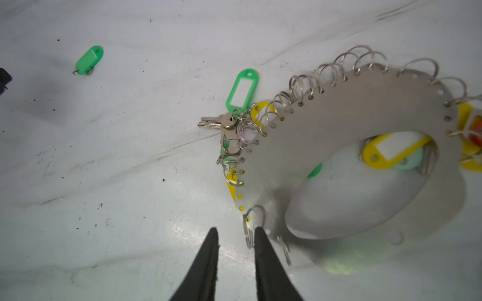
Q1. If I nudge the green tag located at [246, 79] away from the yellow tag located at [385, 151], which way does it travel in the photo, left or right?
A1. left

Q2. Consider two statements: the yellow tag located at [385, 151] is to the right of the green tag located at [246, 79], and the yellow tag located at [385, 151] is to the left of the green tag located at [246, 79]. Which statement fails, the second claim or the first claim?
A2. the second claim

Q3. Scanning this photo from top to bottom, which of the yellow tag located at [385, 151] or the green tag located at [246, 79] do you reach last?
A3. the yellow tag

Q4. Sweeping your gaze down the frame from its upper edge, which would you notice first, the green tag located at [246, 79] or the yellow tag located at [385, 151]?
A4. the green tag

